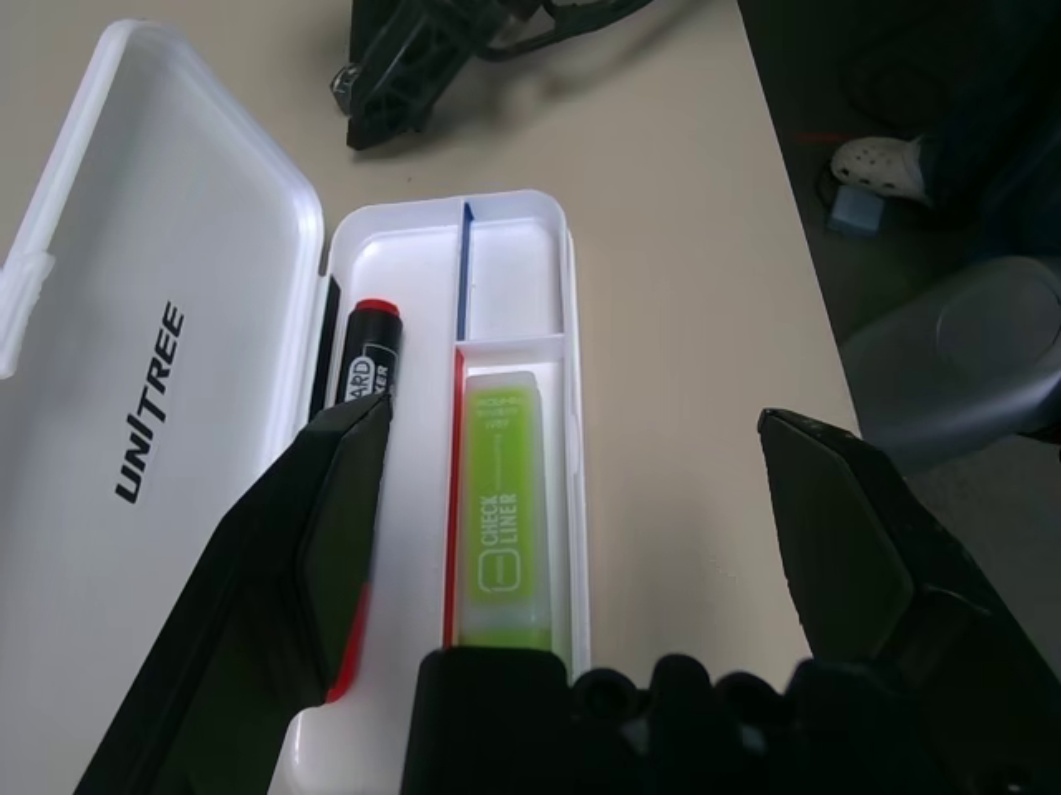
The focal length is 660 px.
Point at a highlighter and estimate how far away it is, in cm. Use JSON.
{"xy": [513, 512], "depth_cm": 18.5}
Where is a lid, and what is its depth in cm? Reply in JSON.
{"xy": [150, 332], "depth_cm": 16.6}
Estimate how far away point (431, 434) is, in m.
0.214
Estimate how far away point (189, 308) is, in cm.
18.0
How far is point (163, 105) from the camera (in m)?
0.179
